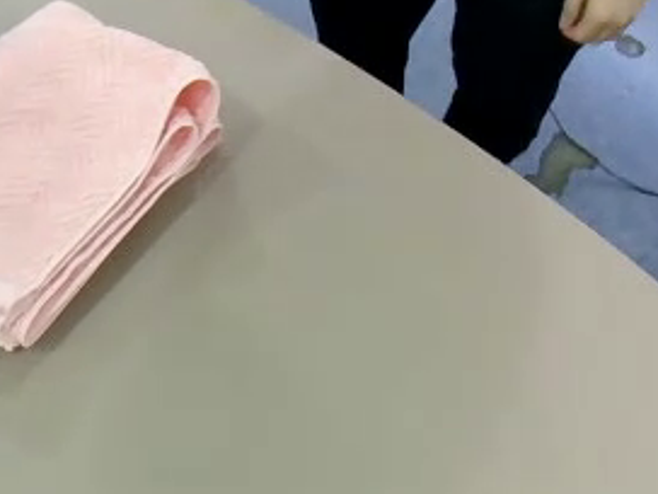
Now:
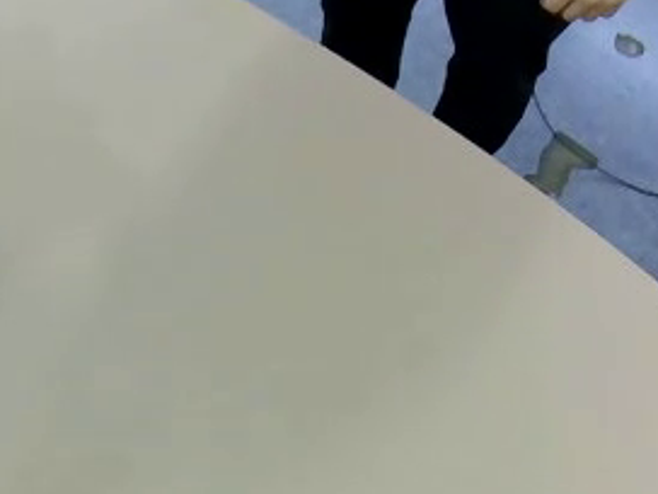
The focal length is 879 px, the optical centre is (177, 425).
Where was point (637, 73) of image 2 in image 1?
[637, 73]
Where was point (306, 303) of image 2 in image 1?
[307, 304]
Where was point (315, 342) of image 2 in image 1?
[316, 343]
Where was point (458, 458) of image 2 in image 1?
[459, 459]
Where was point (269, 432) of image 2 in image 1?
[270, 433]
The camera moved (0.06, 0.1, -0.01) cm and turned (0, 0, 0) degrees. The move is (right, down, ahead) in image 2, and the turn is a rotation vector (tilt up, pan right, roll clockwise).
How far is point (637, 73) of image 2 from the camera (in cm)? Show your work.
Match in image 1: (637, 73)
Lens distortion: too large to triangulate
Estimated depth ≈ 168.0 cm
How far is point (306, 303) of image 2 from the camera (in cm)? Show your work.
Match in image 1: (307, 304)
Lens distortion: small
Without the rotation = (307, 304) rotated by (0, 0, 0) degrees = (307, 304)
Disparity in x = 307 - 306 = 1 px, too small to triangulate
Estimated depth ≈ 64.6 cm
